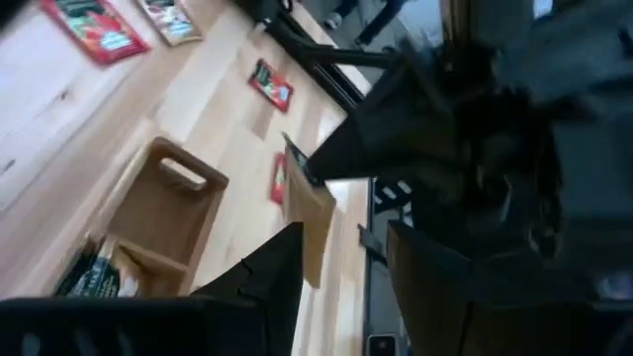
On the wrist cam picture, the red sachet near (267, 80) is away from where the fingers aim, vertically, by 0.033 m up.
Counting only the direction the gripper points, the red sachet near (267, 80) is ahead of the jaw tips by 0.409 m.
